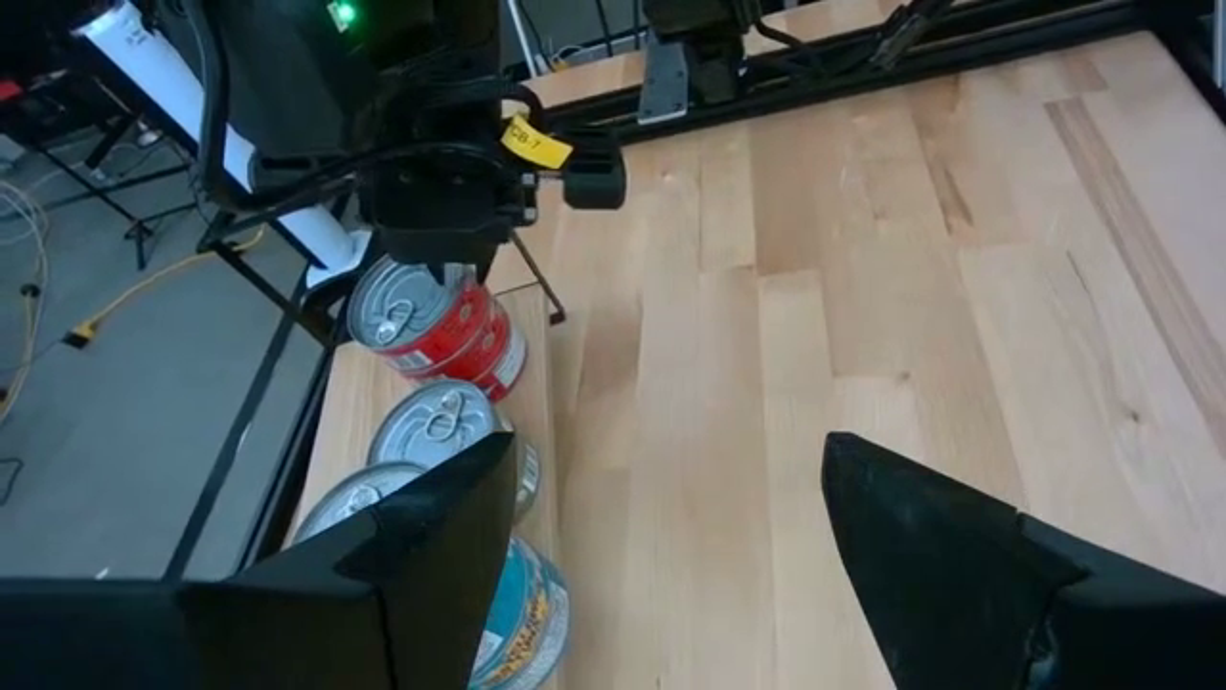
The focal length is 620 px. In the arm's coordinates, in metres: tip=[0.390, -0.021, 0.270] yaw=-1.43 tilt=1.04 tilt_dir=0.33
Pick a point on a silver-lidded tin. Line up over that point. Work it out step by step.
Silver-lidded tin: pixel (372, 482)
Where the gripper would land: below the image
Error right in the image ≈ -0.166 m
Error up in the image ≈ 0.073 m
Image right, in the arm's axes = (cos(yaw), sin(yaw)) = (cos(-1.43), sin(-1.43)) = (0.140, -0.990)
Image up, in the arm's axes = (-sin(yaw), cos(yaw)) = (0.990, 0.140)
Move = error right · image right + error up · image up = -0.166 · (0.140, -0.990) + 0.073 · (0.990, 0.140) = (0.049, 0.175) m
Goal = tip + move = (0.390, -0.021) + (0.049, 0.175) = (0.439, 0.154) m
Distance to move = √(0.049² + 0.175²) = 0.182 m
Lined up before the move (within 0.02 m)? 0.182 ≥ 0.02, so no
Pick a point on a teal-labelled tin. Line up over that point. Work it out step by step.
Teal-labelled tin: pixel (522, 650)
Where the gripper would land: below the image
Error right in the image ≈ -0.129 m
Error up in the image ≈ 0.018 m
Image right, in the arm's axes = (cos(yaw), sin(yaw)) = (cos(-1.43), sin(-1.43)) = (0.140, -0.990)
Image up, in the arm's axes = (-sin(yaw), cos(yaw)) = (0.990, 0.140)
Move = error right · image right + error up · image up = -0.129 · (0.140, -0.990) + 0.018 · (0.990, 0.140) = (0.000, 0.130) m
Goal = tip + move = (0.390, -0.021) + (0.000, 0.130) = (0.390, 0.109) m
Distance to move = √(0.000² + 0.130²) = 0.130 m
Lined up before the move (within 0.02 m)? 0.130 ≥ 0.02, so no
